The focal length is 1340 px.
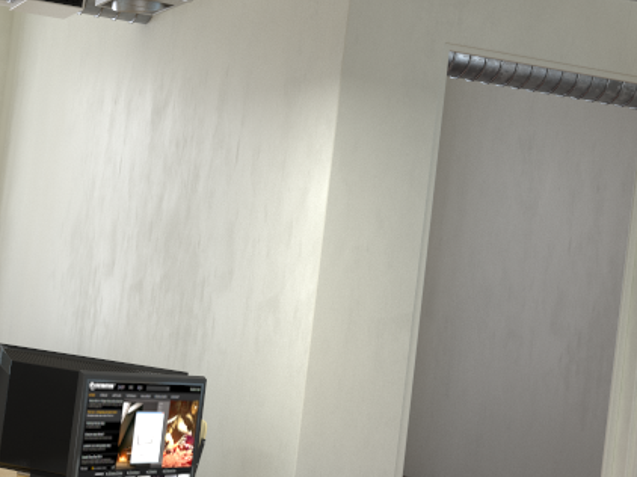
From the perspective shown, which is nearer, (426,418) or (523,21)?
(523,21)

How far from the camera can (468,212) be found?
14.4 m

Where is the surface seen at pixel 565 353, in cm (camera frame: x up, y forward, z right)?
(-100, 1285, 206)

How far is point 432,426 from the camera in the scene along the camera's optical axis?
14.5m

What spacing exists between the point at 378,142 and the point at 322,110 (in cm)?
32

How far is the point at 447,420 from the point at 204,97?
21.8ft

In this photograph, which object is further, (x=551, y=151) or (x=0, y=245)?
(x=551, y=151)

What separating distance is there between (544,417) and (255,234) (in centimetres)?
609

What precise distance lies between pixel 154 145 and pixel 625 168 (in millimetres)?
4900

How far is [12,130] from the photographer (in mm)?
12572

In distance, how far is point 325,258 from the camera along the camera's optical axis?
272 inches

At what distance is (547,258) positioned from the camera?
13235 mm

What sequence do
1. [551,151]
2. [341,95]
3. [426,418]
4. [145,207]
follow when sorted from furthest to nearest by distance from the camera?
[426,418], [551,151], [145,207], [341,95]

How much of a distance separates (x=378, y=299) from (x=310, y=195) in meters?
0.61

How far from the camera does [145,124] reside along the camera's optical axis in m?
9.32

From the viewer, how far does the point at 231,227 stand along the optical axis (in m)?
7.85

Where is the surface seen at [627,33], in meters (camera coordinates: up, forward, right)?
(1.07, 7.69, 1.54)

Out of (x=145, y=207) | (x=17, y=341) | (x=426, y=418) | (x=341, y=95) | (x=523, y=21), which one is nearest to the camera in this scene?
(x=341, y=95)

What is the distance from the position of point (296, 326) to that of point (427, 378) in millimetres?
7782

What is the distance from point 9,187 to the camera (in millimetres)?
12400

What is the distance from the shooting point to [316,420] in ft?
22.6

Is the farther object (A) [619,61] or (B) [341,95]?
(A) [619,61]

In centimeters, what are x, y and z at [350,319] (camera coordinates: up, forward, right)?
(-40, 698, 14)
